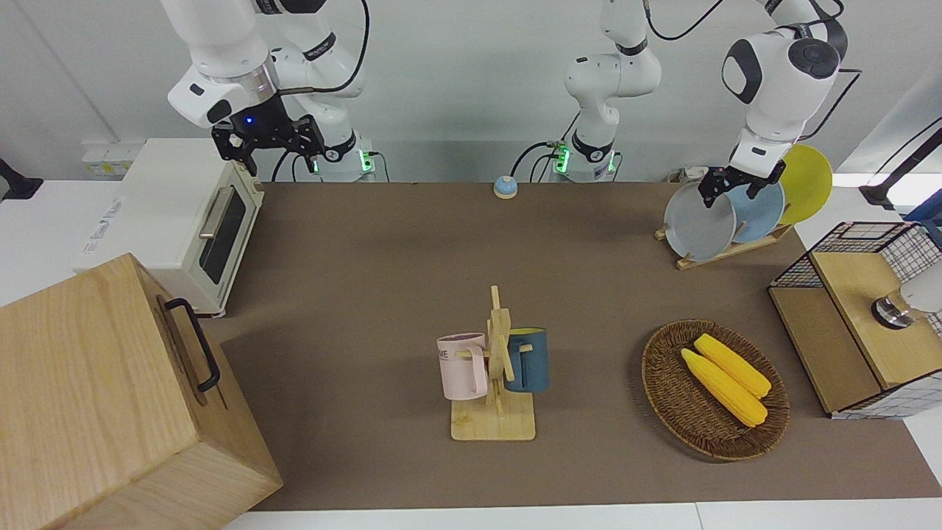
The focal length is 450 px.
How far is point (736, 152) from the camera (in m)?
0.774
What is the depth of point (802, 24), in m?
0.735
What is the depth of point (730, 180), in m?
0.872
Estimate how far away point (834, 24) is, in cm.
72.0
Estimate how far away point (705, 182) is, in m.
0.891
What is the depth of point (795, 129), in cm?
73.2
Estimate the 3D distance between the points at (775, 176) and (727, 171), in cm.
10.6
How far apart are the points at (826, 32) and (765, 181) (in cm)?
27.8
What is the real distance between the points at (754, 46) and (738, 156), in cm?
17.3
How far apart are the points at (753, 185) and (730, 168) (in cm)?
11.2
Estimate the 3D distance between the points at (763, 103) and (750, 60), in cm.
7.3
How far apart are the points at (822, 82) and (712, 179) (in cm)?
24.2
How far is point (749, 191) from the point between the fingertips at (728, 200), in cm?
4.4
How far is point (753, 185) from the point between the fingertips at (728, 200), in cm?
5.4
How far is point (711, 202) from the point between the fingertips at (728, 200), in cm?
5.6
